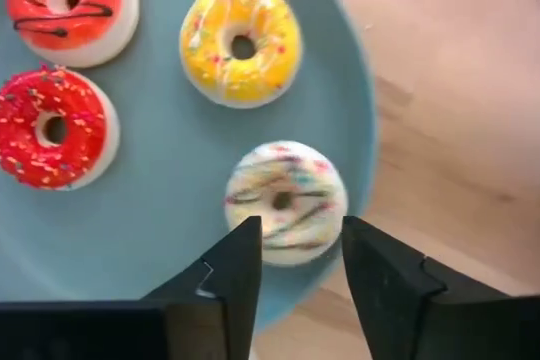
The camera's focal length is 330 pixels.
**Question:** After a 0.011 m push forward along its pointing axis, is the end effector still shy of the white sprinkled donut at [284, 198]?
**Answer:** yes

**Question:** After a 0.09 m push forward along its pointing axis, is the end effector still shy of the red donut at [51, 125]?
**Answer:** no

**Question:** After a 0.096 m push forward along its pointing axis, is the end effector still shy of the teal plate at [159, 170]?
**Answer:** no

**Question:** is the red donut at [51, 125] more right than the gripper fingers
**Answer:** no

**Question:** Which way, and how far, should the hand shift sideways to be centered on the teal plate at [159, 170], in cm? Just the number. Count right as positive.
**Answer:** -6.4

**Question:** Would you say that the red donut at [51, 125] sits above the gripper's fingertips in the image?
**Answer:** yes

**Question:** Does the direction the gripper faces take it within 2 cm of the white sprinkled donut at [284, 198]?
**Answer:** yes

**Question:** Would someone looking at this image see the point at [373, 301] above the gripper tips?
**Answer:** no

